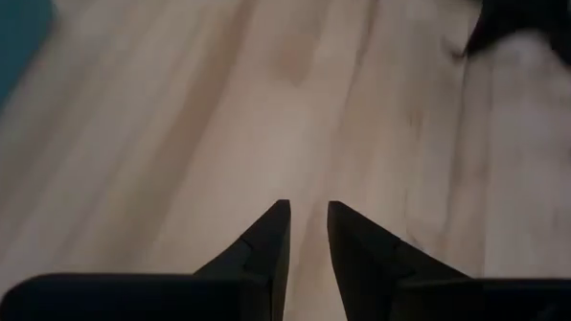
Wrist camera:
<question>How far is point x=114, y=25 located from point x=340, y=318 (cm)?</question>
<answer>Roughly 31.9 centimeters</answer>
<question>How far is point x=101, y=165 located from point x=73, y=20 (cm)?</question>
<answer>Roughly 13.6 centimeters</answer>
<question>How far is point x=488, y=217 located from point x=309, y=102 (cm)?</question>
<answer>Roughly 22.6 centimeters</answer>
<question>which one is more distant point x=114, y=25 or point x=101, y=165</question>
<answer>Point x=114, y=25</answer>
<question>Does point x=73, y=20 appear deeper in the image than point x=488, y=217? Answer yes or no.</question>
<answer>No</answer>
